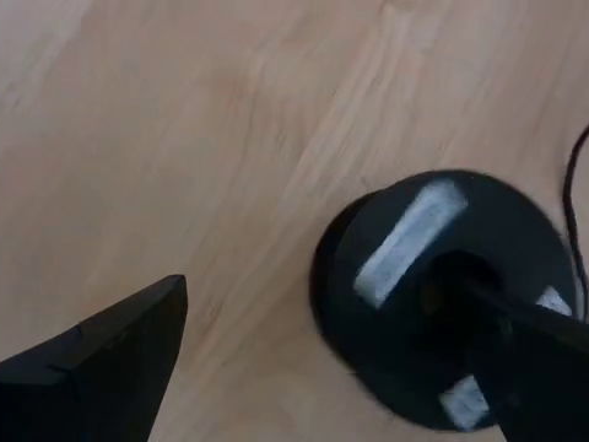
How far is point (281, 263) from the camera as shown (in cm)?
13.2

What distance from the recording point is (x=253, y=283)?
0.427ft

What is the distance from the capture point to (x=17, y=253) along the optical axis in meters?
0.122

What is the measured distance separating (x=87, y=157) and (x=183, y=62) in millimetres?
45

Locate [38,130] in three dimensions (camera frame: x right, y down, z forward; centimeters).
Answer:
(-8.3, -2.9, 12.5)

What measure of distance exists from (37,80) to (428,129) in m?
0.133

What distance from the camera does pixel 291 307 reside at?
0.131 metres

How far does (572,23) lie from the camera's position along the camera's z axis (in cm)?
15.1

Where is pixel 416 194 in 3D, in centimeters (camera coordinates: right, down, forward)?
(3.3, -0.7, 11.0)

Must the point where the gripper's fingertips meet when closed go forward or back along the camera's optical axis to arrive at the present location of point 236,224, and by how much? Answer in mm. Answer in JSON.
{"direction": "forward", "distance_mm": 21}

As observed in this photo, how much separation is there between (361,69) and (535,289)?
0.088 metres

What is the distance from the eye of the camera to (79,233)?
0.125m

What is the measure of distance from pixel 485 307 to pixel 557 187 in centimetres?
8.4

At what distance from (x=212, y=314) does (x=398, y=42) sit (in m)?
0.114

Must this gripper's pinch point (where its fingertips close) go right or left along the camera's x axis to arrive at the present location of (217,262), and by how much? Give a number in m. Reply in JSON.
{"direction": "left", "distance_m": 0.031}

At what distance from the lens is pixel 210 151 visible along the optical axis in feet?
0.432

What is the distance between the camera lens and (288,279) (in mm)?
132

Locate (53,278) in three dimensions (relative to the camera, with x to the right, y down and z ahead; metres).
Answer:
(-0.077, 0.018, 0.122)

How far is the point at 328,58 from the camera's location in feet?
0.456

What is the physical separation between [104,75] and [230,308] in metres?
0.087

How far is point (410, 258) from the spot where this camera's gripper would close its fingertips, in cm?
2.7

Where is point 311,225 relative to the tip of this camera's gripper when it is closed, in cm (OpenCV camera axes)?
(-0.1, -1.9, 2.4)
